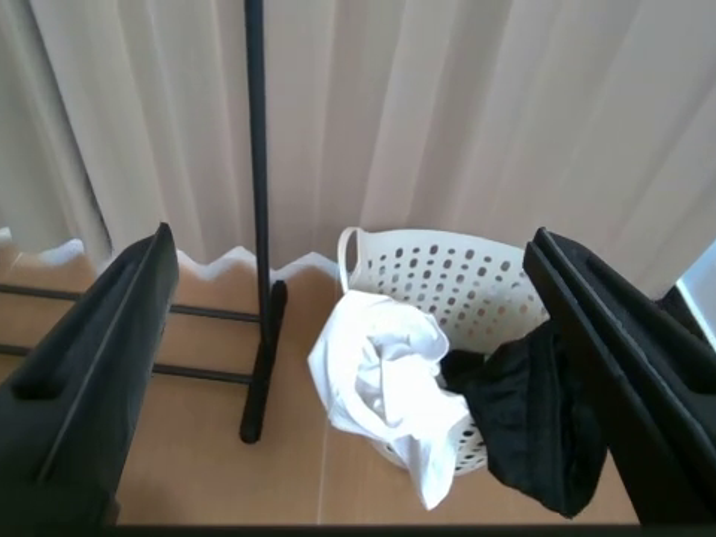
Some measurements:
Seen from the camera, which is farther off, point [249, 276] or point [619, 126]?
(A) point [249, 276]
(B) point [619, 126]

(A)

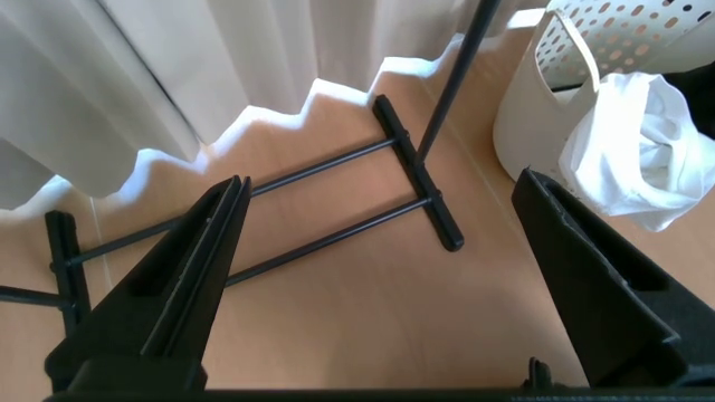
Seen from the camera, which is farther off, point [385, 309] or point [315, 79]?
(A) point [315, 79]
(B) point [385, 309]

(A)

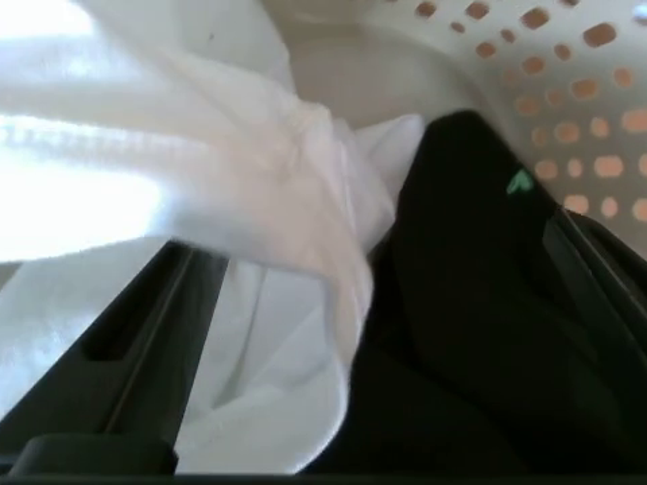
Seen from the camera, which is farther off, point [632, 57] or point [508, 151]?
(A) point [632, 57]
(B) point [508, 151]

(B)

